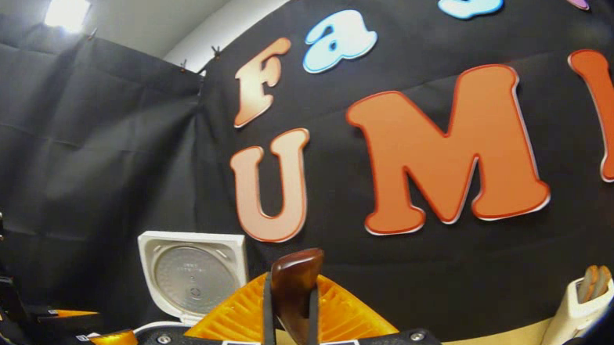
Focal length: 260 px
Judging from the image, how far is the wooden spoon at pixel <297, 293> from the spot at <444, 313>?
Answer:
About 460 mm.
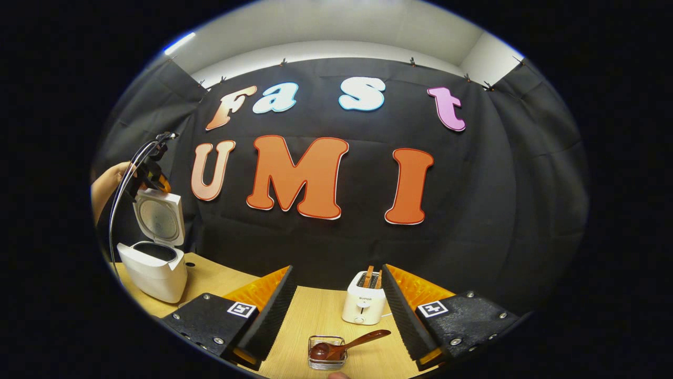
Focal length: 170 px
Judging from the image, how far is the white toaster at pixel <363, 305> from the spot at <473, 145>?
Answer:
About 790 mm.
